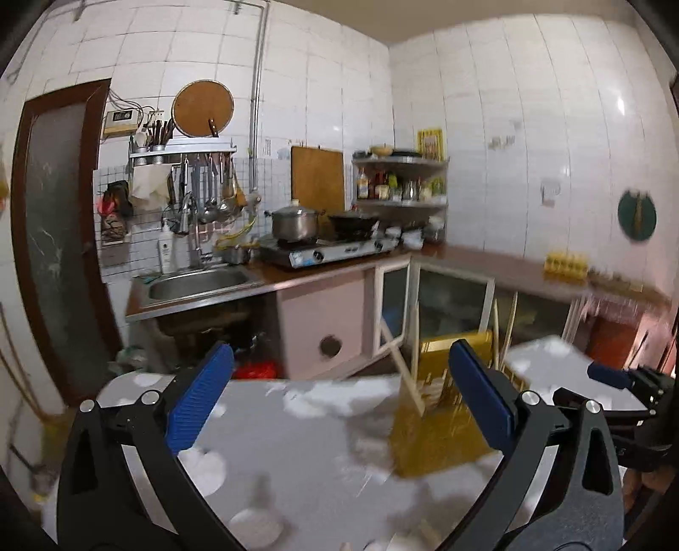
| farthest of the point at (366, 56) and the point at (219, 376) | The point at (366, 56). |
| farthest of the point at (497, 274) and the point at (368, 460) | The point at (497, 274). |
| farthest of the point at (369, 231) and the point at (320, 264) | The point at (369, 231). |
| the point at (368, 460) distance from the point at (418, 75) | 260 cm. |
| the point at (418, 75) camera depth | 180 cm. |
